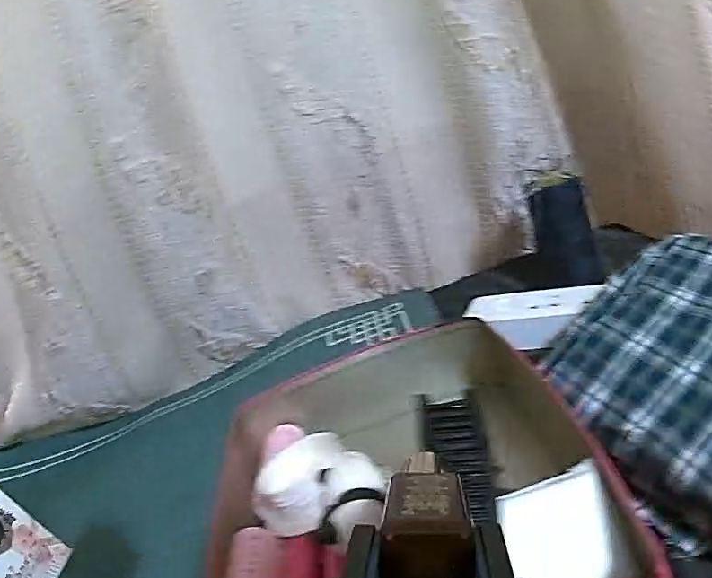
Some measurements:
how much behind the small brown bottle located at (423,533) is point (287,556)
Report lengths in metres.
0.127 metres
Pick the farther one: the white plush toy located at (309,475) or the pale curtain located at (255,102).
the pale curtain
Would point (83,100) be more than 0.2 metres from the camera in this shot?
yes
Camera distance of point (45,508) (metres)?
0.461 metres
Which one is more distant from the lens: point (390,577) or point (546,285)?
point (546,285)
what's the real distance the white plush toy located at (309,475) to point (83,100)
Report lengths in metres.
0.361 metres
